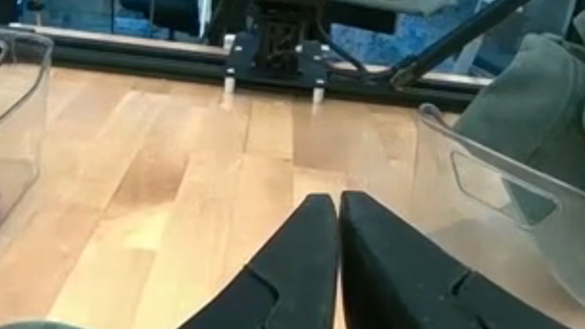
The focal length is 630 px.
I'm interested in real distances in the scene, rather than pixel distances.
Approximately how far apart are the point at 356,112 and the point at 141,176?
299 millimetres

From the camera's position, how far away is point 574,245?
0.38 m

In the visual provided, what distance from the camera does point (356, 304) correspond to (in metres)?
0.09

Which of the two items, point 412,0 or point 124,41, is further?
point 412,0

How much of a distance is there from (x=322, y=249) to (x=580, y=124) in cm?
34.3

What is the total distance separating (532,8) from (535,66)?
443mm

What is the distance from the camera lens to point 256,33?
0.82m

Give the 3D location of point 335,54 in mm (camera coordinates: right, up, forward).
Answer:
(59, 151, 846)

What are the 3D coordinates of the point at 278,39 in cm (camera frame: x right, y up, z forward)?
(-1.8, 15.0, 73.5)

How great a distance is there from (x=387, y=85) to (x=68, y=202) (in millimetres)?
440

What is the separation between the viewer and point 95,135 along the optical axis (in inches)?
22.45

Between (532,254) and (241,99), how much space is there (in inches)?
15.72

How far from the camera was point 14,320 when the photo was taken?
0.34 meters

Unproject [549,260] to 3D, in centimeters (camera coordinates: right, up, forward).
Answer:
(15.8, -5.9, 39.4)

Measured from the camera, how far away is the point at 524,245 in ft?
1.33

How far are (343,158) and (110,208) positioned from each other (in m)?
0.23

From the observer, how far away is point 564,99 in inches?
14.84

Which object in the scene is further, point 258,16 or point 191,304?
point 258,16

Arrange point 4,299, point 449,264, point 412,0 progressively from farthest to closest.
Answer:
1. point 412,0
2. point 4,299
3. point 449,264

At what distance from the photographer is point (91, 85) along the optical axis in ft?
2.28

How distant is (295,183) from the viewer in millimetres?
537

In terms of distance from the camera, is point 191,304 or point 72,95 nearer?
point 191,304

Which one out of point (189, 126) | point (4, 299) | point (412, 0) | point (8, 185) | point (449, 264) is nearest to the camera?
point (449, 264)
